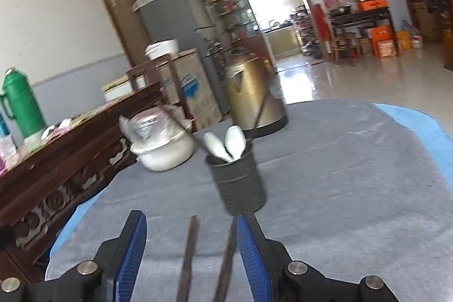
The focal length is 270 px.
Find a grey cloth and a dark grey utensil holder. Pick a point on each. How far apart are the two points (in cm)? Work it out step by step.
Grey cloth: pixel (361, 202), depth ≈ 30.7 cm
Dark grey utensil holder: pixel (239, 181), depth ≈ 38.5 cm
Difference in the image plane ≈ 16.7 cm
Depth difference = 38.5 - 30.7 = 7.8 cm
Distance = √(difference in the image plane² + depth difference²) = √(16.7² + 7.8²) = 18.4 cm
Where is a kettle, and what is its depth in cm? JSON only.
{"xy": [248, 79], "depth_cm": 63.3}
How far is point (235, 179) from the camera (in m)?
0.39
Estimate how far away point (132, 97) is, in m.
1.00
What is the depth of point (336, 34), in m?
3.43
